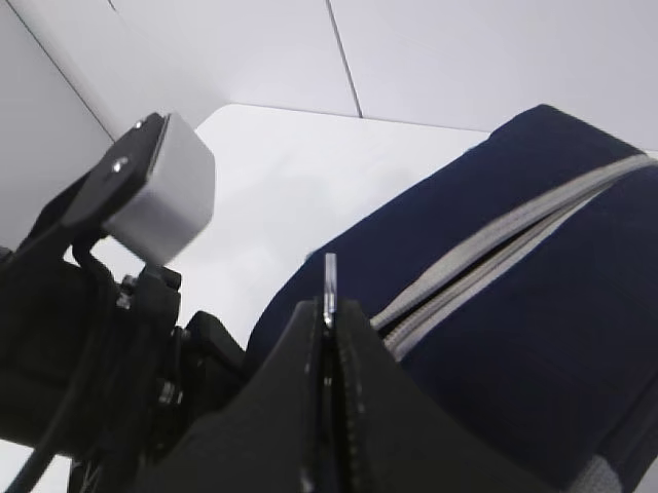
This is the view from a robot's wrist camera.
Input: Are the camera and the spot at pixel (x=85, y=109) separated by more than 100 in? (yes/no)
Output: no
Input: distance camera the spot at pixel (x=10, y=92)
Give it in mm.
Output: 965 mm
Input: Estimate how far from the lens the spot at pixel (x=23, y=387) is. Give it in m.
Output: 0.180 m
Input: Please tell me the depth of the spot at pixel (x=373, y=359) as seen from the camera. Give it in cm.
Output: 8.9 cm
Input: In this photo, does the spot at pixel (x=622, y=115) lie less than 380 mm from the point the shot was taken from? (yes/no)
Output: no
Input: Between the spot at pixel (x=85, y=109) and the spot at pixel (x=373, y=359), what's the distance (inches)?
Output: 46.2 in
